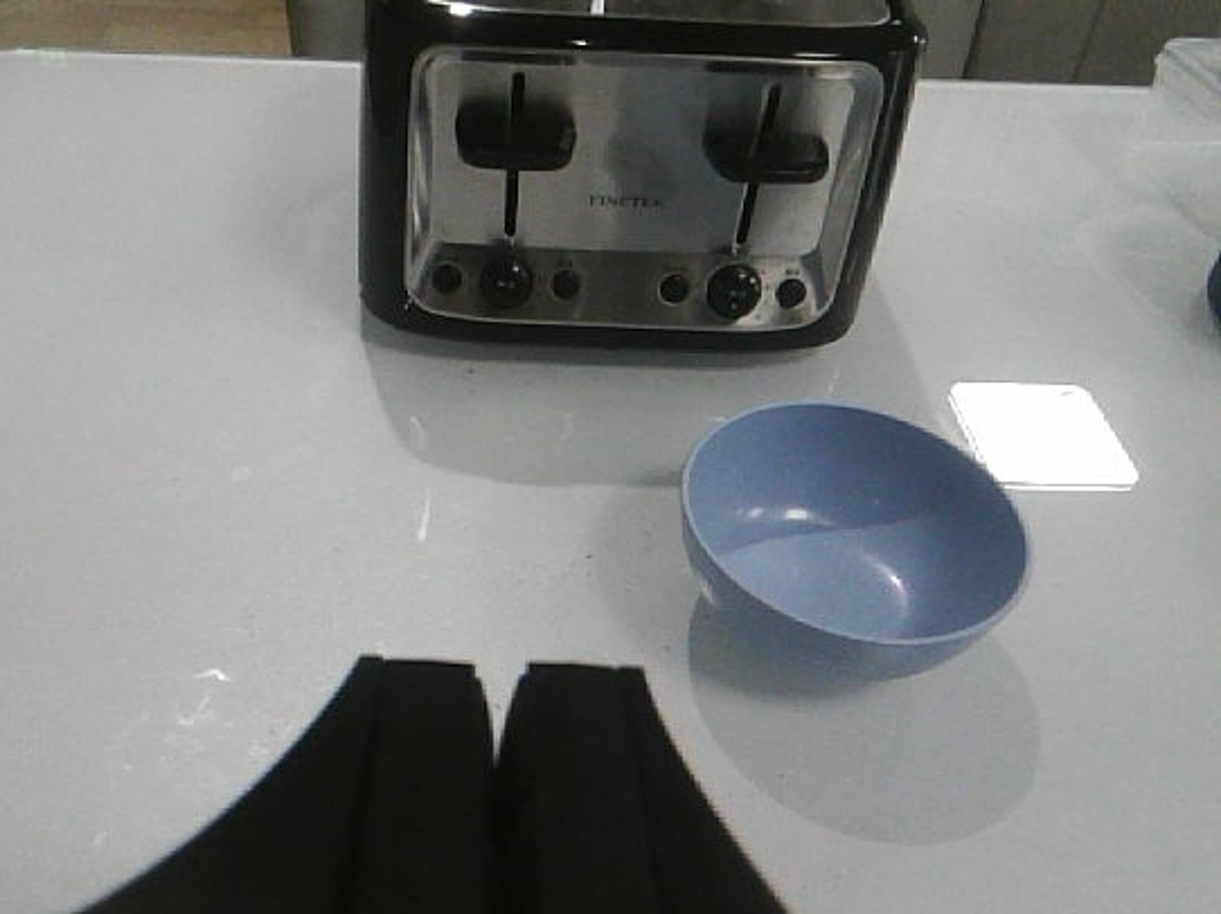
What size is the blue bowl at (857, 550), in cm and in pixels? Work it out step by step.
Physical size ≈ 13.1 cm
Edge pixels: (684, 504), (1024, 580)
Size in pixels = √((1024 - 684)² + (580 - 504)²) = 348 px
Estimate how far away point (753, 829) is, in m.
0.402
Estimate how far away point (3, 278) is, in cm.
63.2
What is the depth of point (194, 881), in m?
0.075
